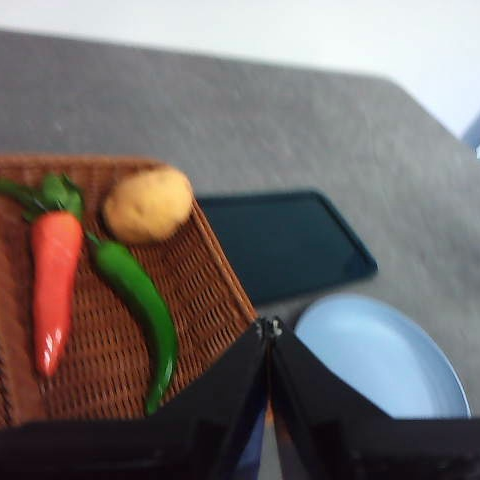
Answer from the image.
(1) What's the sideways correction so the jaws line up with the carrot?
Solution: 17.0 cm to the left, roughly.
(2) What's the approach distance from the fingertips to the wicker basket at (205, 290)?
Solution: 27.3 cm from the fingertips.
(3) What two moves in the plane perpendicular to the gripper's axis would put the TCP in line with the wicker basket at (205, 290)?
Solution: It's 6.0 cm to the left and 12.0 cm down.
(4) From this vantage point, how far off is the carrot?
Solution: It's about 36.0 cm away.
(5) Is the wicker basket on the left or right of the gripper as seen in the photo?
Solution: Left.
